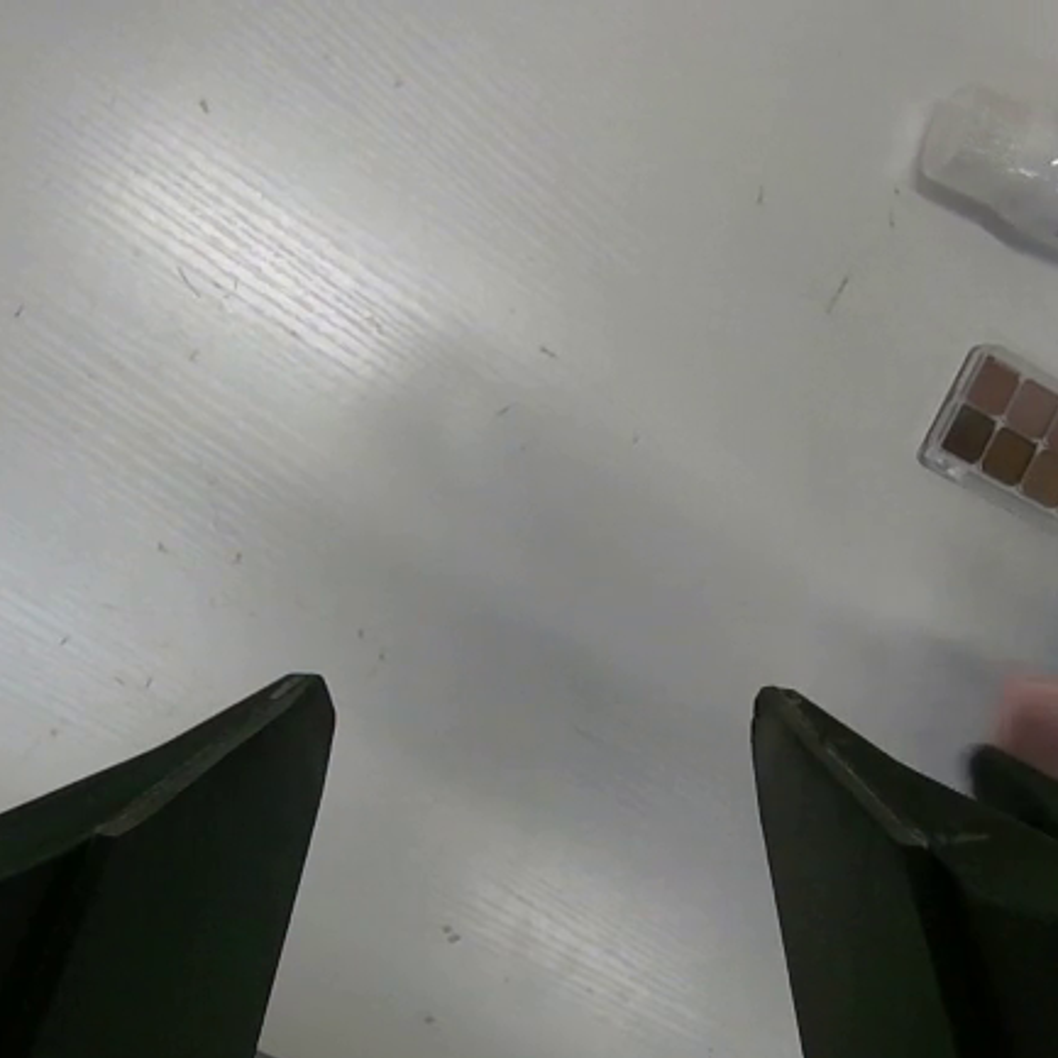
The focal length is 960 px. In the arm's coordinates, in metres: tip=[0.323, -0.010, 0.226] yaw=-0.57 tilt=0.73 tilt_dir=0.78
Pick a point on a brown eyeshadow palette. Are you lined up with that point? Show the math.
Brown eyeshadow palette: pixel (1017, 438)
Spot straight below the gripper: (452, 539)
Offset right in the picture ≈ 0.222 m
Offset up in the picture ≈ 0.039 m
Picture right, in the arm's axes = (cos(yaw), sin(yaw)) = (cos(-0.57), sin(-0.57)) = (0.842, -0.540)
Picture up, in the arm's axes = (-sin(yaw), cos(yaw)) = (0.540, 0.842)
Move = offset right * picture right + offset up * picture up = 0.222 * (0.842, -0.540) + 0.039 * (0.540, 0.842) = (0.208, -0.087) m
New position = tip + move = (0.323, -0.010) + (0.208, -0.087) = (0.531, -0.097) m
Distance to move = sqrt(0.208^2 + (-0.087)^2) = 0.225 m
Lined up (within 0.02 m)? 0.225 >= 0.02, so no
